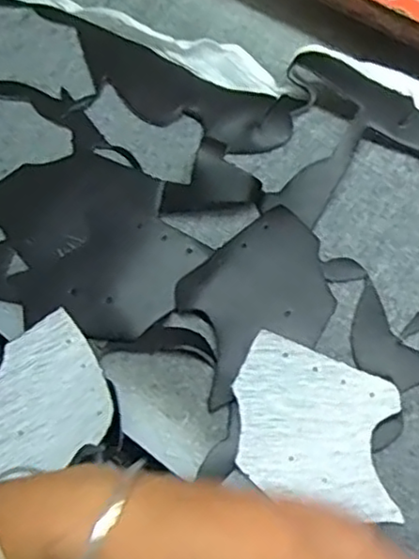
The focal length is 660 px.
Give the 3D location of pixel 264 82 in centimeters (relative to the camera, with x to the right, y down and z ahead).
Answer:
(4.3, -14.9, 50.9)

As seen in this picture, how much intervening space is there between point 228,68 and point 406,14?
0.454 ft

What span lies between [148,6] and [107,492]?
1.426 feet

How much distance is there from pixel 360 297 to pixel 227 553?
224 millimetres

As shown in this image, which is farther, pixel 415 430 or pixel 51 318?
pixel 51 318

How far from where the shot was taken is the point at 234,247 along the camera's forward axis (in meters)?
0.452

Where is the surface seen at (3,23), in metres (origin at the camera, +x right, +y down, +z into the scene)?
(-0.166, -0.207, 0.571)

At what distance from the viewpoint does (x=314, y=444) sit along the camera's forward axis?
0.397 meters

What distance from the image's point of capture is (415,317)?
0.422 metres

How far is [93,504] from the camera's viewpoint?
266mm

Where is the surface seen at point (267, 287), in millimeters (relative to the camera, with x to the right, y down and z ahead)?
(39, 5, 442)

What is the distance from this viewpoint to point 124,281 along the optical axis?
45.3 centimetres

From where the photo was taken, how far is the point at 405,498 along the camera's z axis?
37.8 cm

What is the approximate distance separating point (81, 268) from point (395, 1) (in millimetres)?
280

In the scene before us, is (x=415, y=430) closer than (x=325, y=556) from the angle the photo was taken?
No

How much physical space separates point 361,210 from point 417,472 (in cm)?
18.2

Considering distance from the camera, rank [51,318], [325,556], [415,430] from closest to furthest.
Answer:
[325,556] → [415,430] → [51,318]

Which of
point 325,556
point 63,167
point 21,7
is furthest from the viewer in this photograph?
point 21,7

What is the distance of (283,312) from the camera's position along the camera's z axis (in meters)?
0.434

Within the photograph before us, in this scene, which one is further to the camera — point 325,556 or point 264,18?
point 264,18

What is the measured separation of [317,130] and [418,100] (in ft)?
0.248

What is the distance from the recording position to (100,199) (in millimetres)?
487

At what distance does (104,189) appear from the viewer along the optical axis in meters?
0.490
